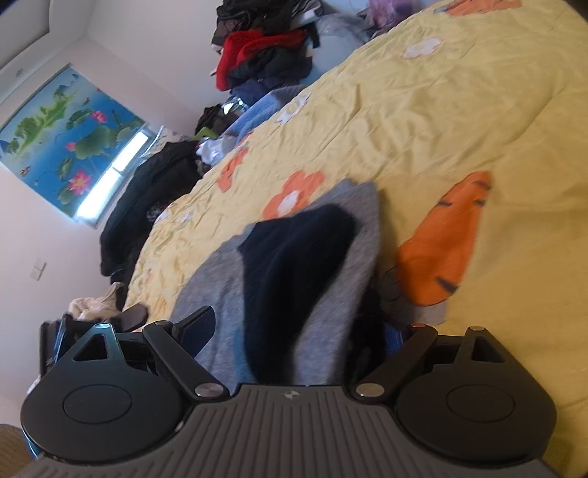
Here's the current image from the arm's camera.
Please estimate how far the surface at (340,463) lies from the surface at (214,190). Looks like 59.2 cm.
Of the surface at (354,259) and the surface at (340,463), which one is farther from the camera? The surface at (354,259) is the farther one.
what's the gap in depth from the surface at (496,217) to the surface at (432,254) Around 2.2 cm deeper.
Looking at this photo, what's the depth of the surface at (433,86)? It's roughly 20.8 cm from the lens.
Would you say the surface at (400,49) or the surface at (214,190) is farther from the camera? The surface at (214,190) is further.
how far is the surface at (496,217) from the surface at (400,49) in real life Around 34.2 cm.
